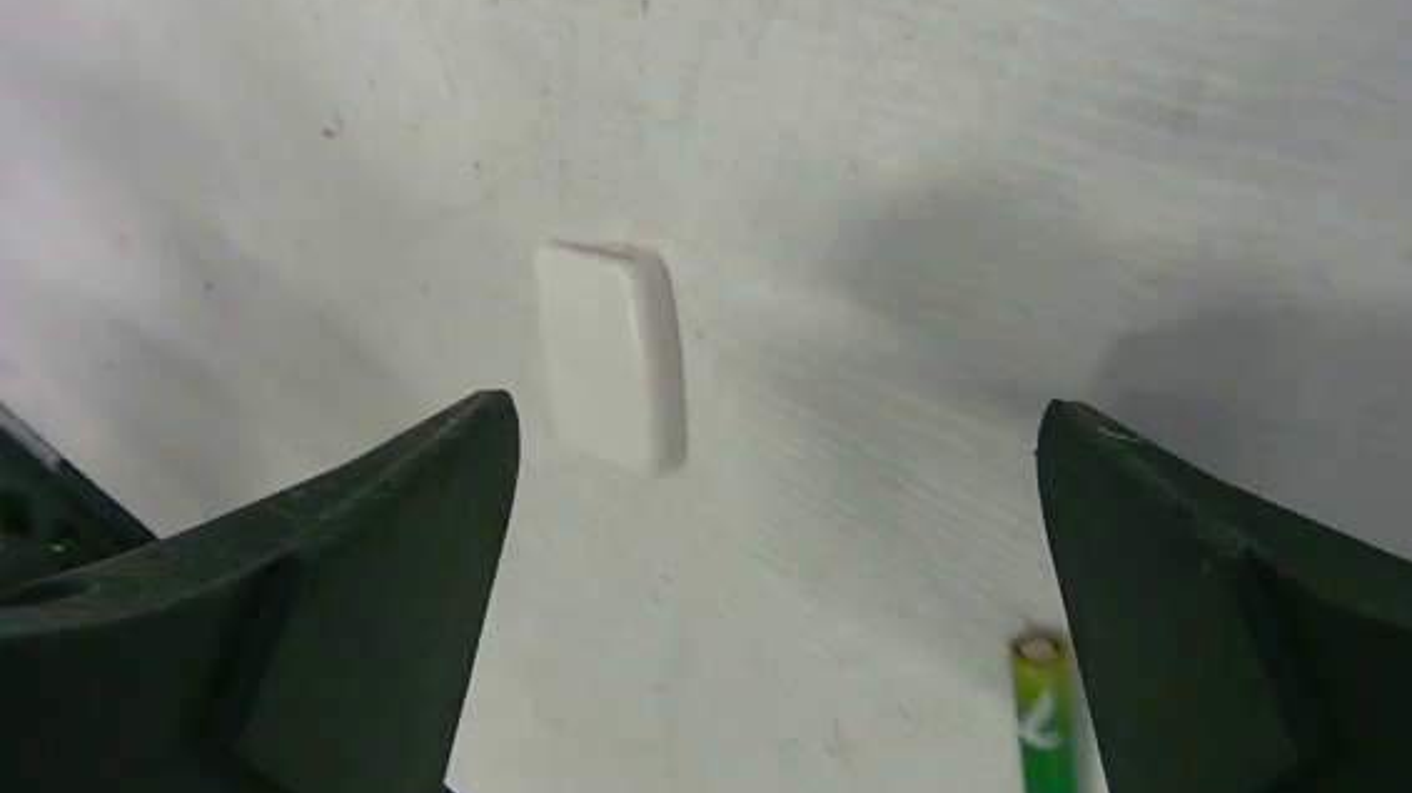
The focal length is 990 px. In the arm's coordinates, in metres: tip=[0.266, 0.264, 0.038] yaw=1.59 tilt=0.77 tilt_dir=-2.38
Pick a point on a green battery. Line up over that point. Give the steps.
Green battery: at (1039, 654)
Where the gripper would land: (882, 348)
Error right in the picture ~ 0.035 m
Error up in the picture ~ -0.050 m
Picture right, in the arm's axes = (cos(yaw), sin(yaw)) = (cos(1.59), sin(1.59)) = (-0.019, 1.000)
Picture up, in the arm's axes = (-sin(yaw), cos(yaw)) = (-1.000, -0.019)
Move = error right * picture right + error up * picture up = 0.035 * (-0.019, 1.000) + (-0.050) * (-1.000, -0.019) = (0.049, 0.036) m
Goal = tip + move = (0.266, 0.264) + (0.049, 0.036) = (0.315, 0.300) m
Length of the move = sqrt(0.049**2 + 0.036**2) = 0.061 m
Already lined up (within 0.02 m)? 0.061 >= 0.02, so no
